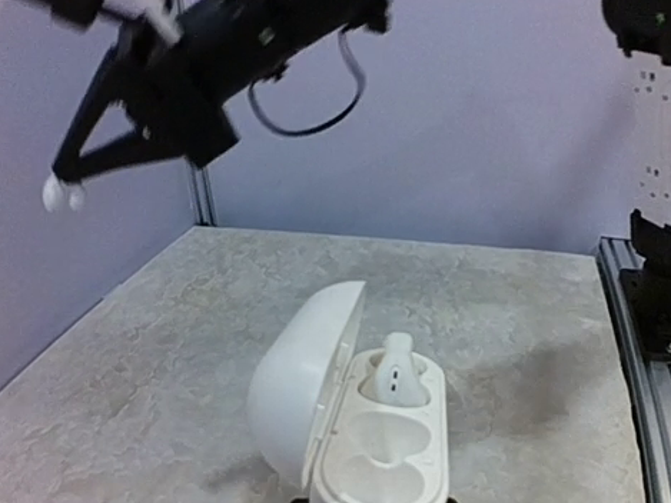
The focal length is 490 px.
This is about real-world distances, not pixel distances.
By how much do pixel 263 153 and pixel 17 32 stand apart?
18.62 inches

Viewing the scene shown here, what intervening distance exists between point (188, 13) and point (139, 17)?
0.033 meters

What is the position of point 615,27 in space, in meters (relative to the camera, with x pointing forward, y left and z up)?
(0.353, -0.246, 0.204)

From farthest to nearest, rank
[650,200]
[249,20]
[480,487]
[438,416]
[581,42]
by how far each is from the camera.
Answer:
[581,42]
[650,200]
[480,487]
[249,20]
[438,416]

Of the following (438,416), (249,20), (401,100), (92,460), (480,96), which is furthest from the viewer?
(401,100)

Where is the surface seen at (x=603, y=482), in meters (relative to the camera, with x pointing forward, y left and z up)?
(0.330, -0.221, -0.192)

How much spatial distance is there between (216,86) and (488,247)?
0.577 meters

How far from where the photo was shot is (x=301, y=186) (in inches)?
33.95

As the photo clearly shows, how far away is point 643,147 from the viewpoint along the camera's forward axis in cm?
40.6

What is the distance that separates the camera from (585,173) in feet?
2.217

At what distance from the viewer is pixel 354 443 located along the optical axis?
8.3 centimetres

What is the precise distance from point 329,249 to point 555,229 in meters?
0.367

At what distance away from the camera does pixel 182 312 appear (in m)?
0.630

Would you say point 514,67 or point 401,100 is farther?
point 401,100

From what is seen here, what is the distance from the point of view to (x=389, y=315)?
58.7 cm

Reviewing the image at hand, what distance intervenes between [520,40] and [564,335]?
0.420 m

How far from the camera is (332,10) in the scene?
235 mm

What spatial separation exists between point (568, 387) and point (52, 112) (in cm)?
72.3

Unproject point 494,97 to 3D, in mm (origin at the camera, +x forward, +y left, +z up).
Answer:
(679, -235, 233)

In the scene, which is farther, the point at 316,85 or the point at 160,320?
the point at 316,85

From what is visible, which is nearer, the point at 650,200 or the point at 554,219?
the point at 650,200

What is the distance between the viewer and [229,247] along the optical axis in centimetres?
79.7

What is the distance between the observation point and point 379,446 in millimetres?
83
